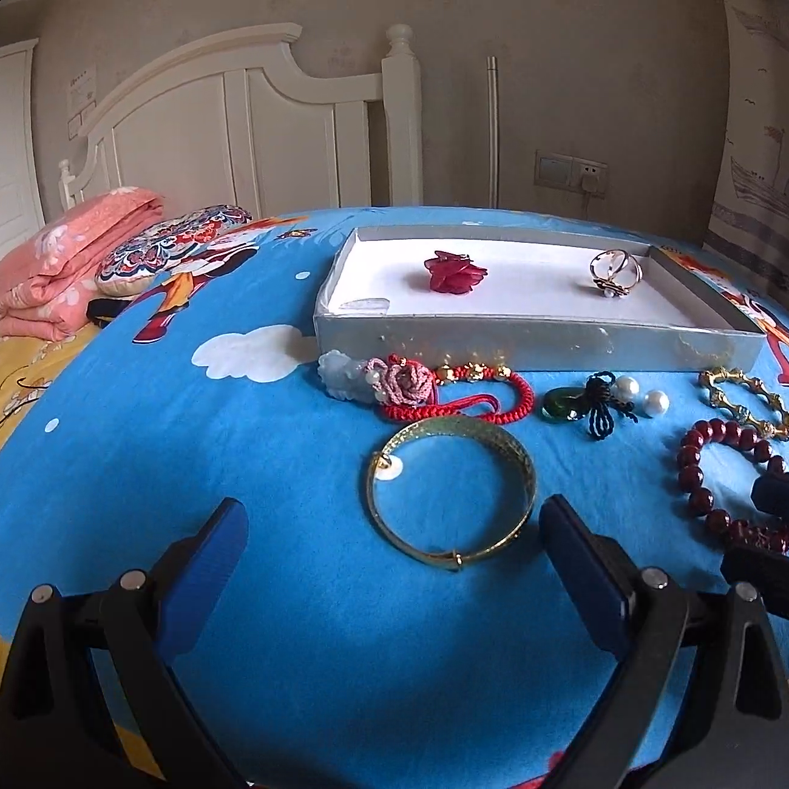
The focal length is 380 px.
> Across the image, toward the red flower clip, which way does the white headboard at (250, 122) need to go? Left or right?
Right.
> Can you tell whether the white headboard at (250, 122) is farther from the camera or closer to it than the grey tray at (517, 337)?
Farther.
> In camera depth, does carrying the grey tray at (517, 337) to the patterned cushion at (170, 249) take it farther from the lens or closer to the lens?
Farther.
